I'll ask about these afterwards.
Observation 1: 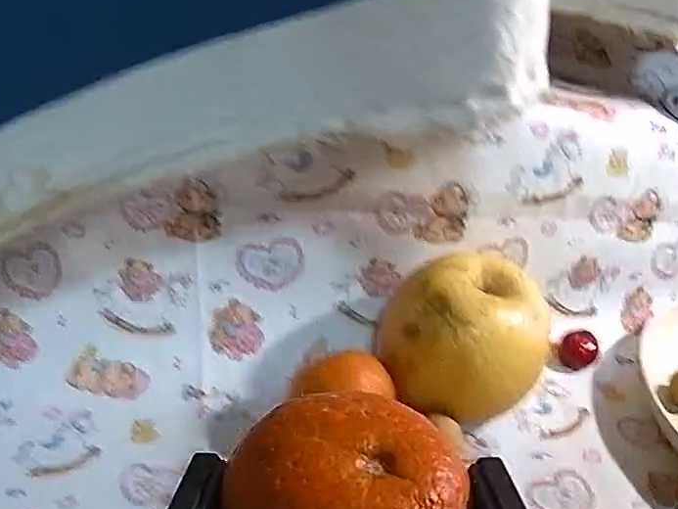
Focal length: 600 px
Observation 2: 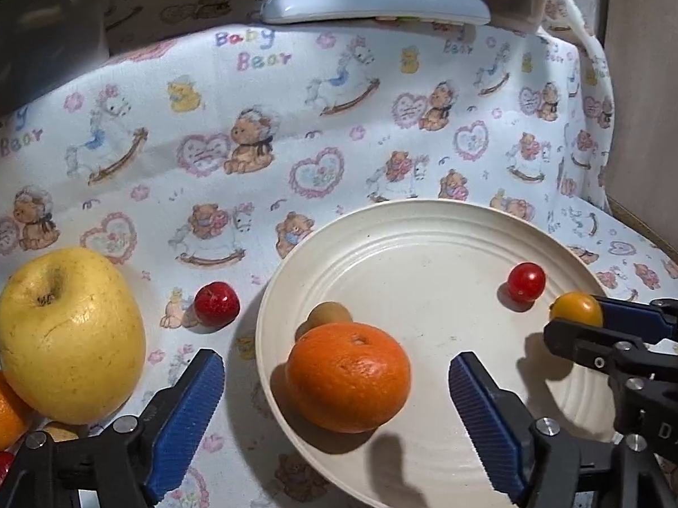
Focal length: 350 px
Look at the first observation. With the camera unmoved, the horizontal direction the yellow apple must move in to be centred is left.
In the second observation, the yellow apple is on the left.
